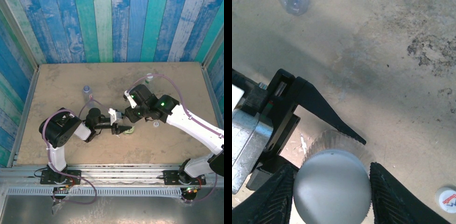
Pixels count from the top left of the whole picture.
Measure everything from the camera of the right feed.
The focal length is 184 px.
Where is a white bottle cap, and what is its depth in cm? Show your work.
Position in the image: (332, 186)
Edge pixels: (293, 186), (370, 186)
Size in the image = 370 - 293 = 77 px
True size ≈ 3.9 cm
Depth = focal length · true size / size in the image = 184 · 3.9 / 77 = 9.3 cm
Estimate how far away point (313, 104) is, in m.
0.16
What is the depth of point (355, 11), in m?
0.32
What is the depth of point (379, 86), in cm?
29.9
